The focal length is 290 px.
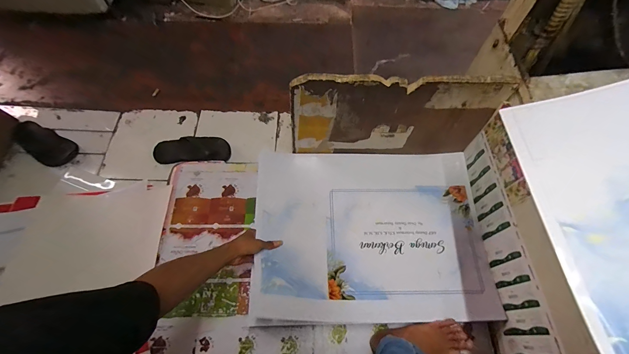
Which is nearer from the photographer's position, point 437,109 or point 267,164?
point 437,109

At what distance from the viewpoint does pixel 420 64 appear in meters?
1.375

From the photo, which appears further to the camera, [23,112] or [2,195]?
[23,112]

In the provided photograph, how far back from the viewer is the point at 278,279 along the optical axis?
670mm

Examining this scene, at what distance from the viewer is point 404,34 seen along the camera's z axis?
1.258 metres

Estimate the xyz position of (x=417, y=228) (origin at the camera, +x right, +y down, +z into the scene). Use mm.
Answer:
(278, 139, 794)

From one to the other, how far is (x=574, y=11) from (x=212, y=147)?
1.062m

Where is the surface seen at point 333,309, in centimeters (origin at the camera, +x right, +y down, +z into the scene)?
(4.5, 31.8, 70.8)

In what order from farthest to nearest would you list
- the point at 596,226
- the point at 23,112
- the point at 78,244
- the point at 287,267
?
the point at 23,112
the point at 78,244
the point at 287,267
the point at 596,226

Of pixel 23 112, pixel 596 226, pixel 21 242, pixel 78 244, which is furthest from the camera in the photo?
pixel 23 112

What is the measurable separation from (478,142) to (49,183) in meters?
1.427

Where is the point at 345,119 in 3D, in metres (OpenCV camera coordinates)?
(0.078, -0.146, 0.750)

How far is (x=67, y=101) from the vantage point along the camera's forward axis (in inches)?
49.53

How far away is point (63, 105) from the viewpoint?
4.205ft

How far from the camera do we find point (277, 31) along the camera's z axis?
1.381 m

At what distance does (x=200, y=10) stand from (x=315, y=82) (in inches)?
42.67

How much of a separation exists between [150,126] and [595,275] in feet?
4.166

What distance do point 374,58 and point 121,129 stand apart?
1.052m

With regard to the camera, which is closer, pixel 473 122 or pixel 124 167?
pixel 473 122

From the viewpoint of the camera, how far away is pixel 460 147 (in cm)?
86.6

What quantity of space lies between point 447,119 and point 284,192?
1.535ft

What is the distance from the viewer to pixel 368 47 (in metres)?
1.245

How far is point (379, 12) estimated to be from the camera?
3.839ft
